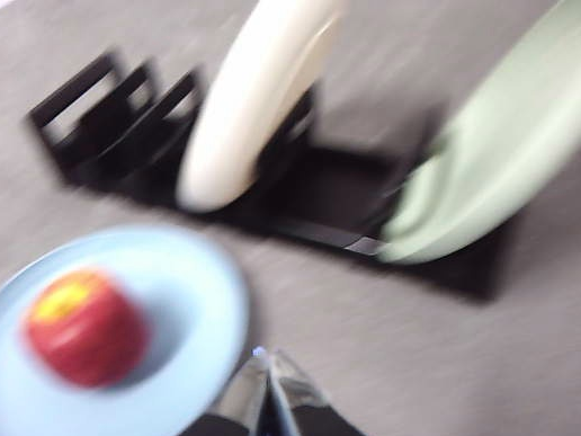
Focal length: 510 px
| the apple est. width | 7 cm |
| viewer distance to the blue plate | 37 cm |
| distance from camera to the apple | 28 cm |
